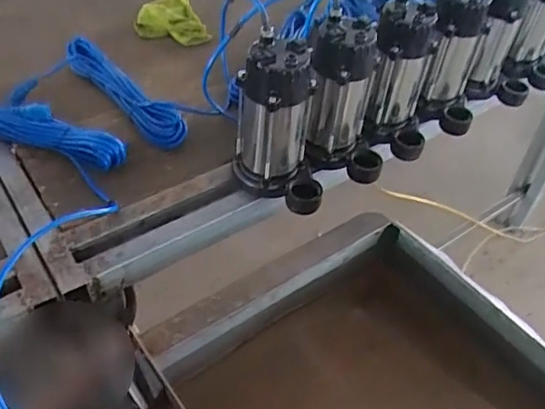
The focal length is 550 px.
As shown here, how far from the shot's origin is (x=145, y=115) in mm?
1022

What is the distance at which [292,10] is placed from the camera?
1165mm

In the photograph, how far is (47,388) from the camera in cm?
76.1

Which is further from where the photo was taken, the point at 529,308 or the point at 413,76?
the point at 529,308

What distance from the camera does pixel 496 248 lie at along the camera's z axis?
2008 mm

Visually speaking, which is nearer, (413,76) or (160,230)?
(160,230)

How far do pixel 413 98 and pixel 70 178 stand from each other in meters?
0.604

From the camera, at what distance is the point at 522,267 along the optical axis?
6.103ft

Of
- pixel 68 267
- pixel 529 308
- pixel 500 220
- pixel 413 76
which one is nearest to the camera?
pixel 68 267

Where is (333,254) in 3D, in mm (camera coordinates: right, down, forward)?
(91, 74, 817)

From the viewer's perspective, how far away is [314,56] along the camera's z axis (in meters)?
0.852

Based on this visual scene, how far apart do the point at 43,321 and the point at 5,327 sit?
0.047 meters

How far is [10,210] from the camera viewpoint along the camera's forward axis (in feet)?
2.714

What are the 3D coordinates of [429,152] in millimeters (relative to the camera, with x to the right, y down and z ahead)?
(748, -250, 2617)

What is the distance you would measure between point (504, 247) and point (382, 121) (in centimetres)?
124.4

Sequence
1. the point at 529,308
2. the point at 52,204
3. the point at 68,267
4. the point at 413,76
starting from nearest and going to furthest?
1. the point at 68,267
2. the point at 52,204
3. the point at 413,76
4. the point at 529,308

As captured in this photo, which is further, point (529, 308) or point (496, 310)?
point (529, 308)

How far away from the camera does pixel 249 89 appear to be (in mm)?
797

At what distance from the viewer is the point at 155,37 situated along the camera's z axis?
1.274m

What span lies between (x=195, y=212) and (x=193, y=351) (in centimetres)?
23.1

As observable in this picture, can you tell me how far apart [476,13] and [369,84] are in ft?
0.861

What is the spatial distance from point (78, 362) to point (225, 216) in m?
0.300

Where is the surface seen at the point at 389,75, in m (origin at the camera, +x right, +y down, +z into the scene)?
(0.200, -0.221, 0.940)
